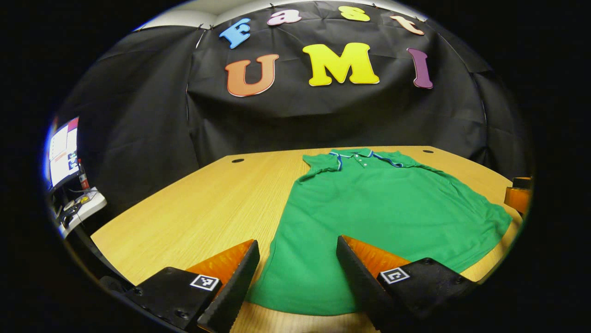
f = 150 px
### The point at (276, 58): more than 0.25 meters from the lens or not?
yes

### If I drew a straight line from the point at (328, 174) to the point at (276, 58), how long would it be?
0.663 meters

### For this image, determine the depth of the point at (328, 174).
0.345 meters

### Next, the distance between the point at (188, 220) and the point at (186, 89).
0.889 meters

